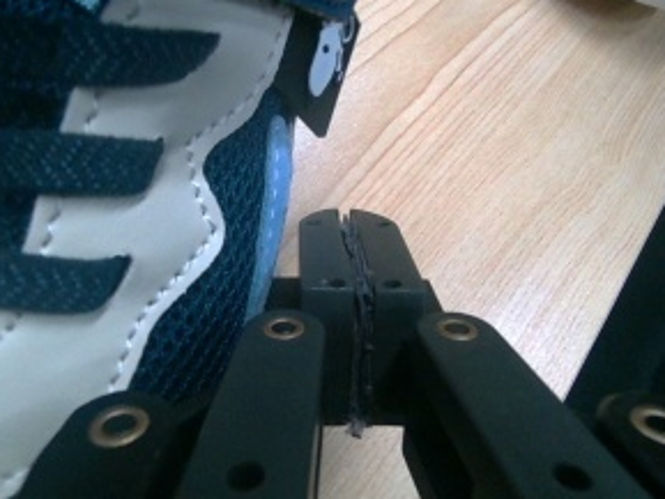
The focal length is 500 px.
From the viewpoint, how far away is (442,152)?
6.14 inches

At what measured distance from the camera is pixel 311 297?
80 millimetres

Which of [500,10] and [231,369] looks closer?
[231,369]

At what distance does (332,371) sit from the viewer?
0.268 feet

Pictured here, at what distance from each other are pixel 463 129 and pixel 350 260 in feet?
0.298

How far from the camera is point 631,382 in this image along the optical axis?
23.0 cm

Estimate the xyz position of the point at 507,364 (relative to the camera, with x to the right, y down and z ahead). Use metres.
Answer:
(0.023, 0.016, 0.068)

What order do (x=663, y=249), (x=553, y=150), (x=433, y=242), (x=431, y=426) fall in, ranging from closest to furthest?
(x=431, y=426), (x=433, y=242), (x=553, y=150), (x=663, y=249)

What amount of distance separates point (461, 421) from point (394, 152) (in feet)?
0.334

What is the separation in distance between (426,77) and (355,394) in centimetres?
11.7

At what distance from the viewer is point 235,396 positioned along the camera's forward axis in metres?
0.060

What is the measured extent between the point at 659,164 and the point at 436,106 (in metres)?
0.094

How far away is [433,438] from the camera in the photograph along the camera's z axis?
2.93 inches

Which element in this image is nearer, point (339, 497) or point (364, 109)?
point (339, 497)

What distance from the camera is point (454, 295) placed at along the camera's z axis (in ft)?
0.461

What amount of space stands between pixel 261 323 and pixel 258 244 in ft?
0.063

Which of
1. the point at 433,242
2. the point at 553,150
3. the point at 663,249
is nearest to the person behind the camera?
the point at 433,242

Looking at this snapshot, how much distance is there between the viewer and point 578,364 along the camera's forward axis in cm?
14.8

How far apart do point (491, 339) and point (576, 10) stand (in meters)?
0.186

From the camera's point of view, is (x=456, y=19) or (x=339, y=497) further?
(x=456, y=19)

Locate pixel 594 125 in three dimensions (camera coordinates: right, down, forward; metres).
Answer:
(0.095, -0.045, 0.185)

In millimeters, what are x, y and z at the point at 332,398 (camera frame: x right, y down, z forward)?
(0, 25, 83)

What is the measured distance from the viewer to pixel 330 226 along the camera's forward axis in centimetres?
10.1
